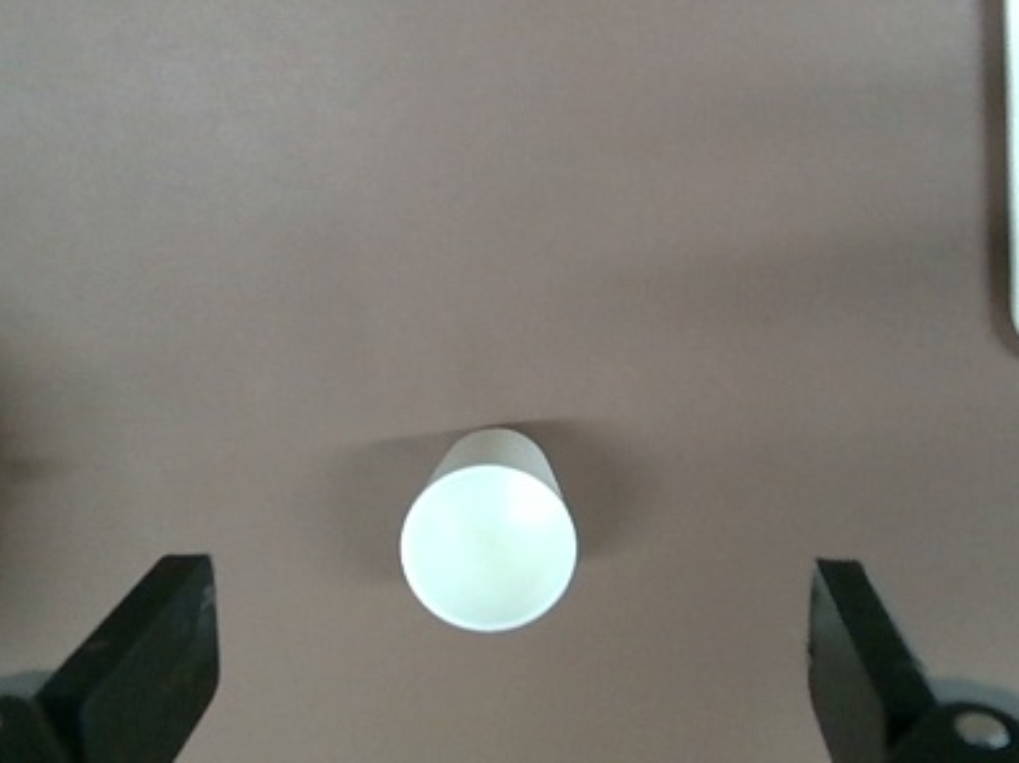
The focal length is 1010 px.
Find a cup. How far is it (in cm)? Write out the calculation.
Location: (491, 529)
Endpoints: (422, 487), (568, 584)
Size in pixels = sqrt((568 - 422)^2 + (584 - 487)^2) = 175 px
Real size ≈ 7.7 cm
Depth = focal length * real size / size in pixels = 1010 * 7.7 / 175 = 44.4 cm
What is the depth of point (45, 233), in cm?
49.8
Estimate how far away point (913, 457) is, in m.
0.535
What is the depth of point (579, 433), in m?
0.525
